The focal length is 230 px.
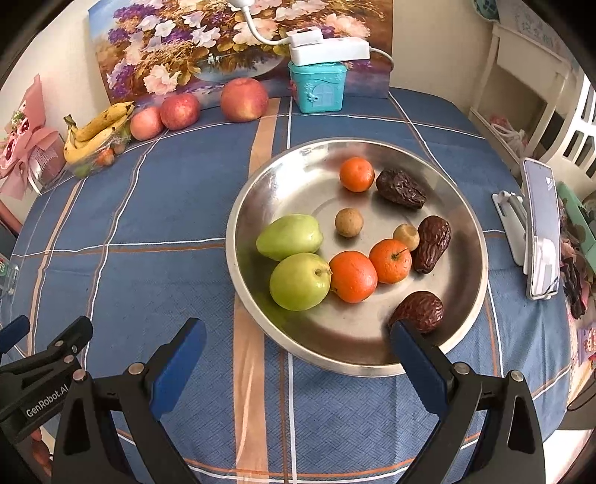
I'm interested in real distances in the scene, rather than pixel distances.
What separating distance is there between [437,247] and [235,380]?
0.20m

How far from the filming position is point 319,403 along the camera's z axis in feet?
0.47

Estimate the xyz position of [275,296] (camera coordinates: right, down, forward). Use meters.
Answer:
(-0.015, 0.028, 0.155)

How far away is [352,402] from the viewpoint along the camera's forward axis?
140 mm

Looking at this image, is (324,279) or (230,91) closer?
(324,279)

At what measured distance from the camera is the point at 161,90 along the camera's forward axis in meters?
0.30

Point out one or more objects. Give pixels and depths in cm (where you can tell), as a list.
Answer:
- teal box (317,88): 26.9 cm
- stand (513,231)
- steel plate (283,179): 22.2 cm

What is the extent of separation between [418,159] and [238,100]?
25.6 centimetres

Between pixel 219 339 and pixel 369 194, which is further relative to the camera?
pixel 369 194

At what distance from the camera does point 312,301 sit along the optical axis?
0.15m

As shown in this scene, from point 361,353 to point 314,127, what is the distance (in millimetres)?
282

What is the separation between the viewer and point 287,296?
14.9 cm

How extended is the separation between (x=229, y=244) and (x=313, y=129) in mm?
210

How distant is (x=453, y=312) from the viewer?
14.9cm

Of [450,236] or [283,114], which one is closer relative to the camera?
[450,236]

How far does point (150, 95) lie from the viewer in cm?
30.3

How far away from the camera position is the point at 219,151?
10.65 inches

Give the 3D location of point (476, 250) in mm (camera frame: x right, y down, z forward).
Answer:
(163, -5, 160)
